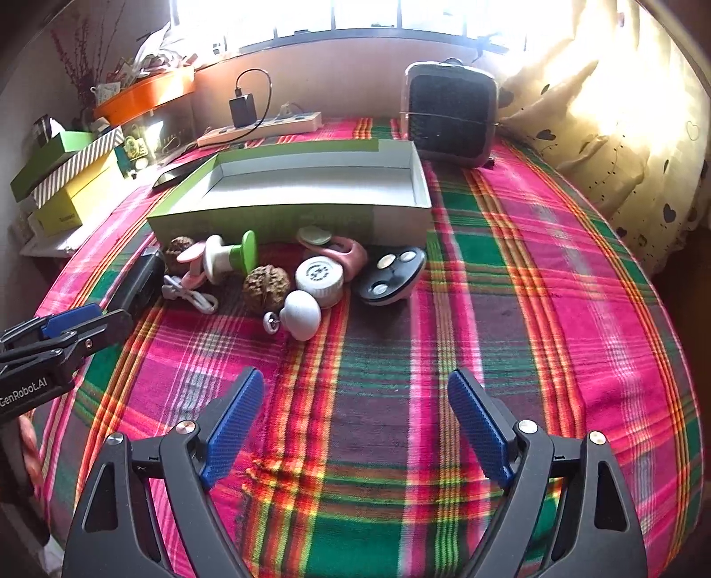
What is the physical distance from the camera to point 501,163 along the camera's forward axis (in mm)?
322

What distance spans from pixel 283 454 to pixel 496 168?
0.39m

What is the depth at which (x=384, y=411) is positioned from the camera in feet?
0.39

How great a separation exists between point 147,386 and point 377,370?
139 millimetres

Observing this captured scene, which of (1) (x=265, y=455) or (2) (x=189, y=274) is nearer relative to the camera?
(1) (x=265, y=455)

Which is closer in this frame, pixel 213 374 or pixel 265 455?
pixel 265 455

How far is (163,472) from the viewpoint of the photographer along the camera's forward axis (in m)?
0.05

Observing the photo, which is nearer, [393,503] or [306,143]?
[393,503]

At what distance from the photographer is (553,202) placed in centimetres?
25.2

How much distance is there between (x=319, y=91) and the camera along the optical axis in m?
0.48

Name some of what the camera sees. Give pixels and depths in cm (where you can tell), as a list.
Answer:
- black fan heater (449, 116): 24.9 cm
- white mushroom-shaped knob (302, 314): 13.2 cm
- shallow green box (311, 187): 25.8 cm
- black disc (391, 276): 14.9 cm
- orange tray (142, 96)
- white round cap (319, 280): 15.1 cm

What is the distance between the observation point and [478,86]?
0.690 feet

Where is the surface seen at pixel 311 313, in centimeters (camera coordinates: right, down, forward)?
(-2.1, 0.7, 13.5)

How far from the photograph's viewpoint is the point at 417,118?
26.5 centimetres

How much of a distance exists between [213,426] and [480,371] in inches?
4.92

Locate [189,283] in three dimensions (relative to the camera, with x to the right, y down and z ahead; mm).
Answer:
(-108, -10, 158)

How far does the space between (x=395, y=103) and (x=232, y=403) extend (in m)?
0.61

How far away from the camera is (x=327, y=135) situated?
399 mm
